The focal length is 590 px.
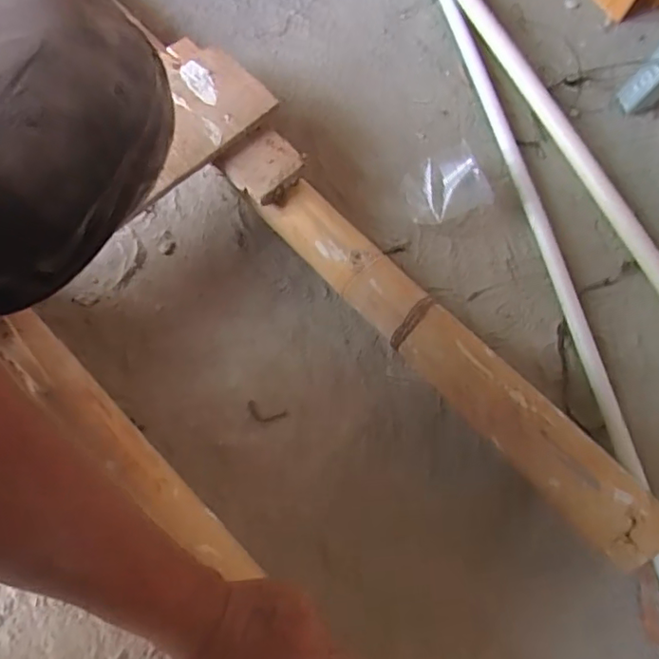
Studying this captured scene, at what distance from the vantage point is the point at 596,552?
1.506ft

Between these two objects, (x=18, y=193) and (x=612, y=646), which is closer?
(x=18, y=193)

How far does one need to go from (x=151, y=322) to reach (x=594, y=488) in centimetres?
43.9

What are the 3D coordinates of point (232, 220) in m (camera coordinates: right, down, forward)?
(-0.105, -0.118, 0.633)

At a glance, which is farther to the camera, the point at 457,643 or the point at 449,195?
the point at 449,195

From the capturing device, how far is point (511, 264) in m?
0.601

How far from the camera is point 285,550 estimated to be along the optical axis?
1.716 feet

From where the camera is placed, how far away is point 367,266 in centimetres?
54.2

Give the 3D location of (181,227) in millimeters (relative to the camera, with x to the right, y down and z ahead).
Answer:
(-161, -111, 639)

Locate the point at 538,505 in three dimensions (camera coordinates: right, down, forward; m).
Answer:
(0.181, 0.152, 0.507)

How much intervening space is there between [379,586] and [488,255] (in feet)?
1.103

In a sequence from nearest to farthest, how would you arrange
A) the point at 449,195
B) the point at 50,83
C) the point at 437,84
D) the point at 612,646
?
the point at 50,83, the point at 612,646, the point at 449,195, the point at 437,84

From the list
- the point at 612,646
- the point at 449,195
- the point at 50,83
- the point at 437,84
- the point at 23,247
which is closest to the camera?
the point at 50,83

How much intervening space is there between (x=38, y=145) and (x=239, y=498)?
372mm

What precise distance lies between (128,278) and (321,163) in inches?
10.44

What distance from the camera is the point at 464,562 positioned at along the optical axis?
51.2 centimetres

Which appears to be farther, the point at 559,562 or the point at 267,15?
the point at 267,15

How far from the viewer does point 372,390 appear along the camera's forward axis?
56.9 cm

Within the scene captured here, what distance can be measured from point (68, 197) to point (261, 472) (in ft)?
1.121

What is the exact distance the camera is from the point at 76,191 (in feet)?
0.887

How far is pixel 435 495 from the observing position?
526 millimetres

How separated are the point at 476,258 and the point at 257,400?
0.265m

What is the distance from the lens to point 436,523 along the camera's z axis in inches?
20.46
